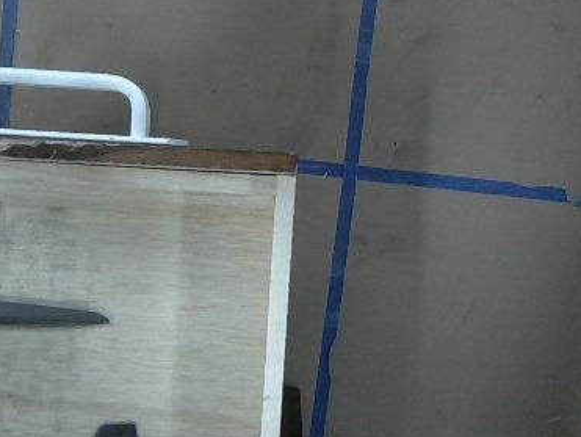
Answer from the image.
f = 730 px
- distance from camera to the point at x=271, y=389? Roughly is fine.
- 36 centimeters, roughly.
- distance from camera to the point at x=54, y=334? Roughly is fine.
- 40 centimeters, roughly.
- distance from camera to the point at x=43, y=60? Roughly is fine.
- 49 centimeters, roughly.
- distance from camera to the point at x=429, y=364? Roughly is fine.
- 52 centimeters, roughly.
- distance from camera to the point at x=476, y=378? Roughly is fine.
- 53 centimeters, roughly.
- distance from camera to the point at x=277, y=309? Roughly is fine.
- 36 centimeters, roughly.
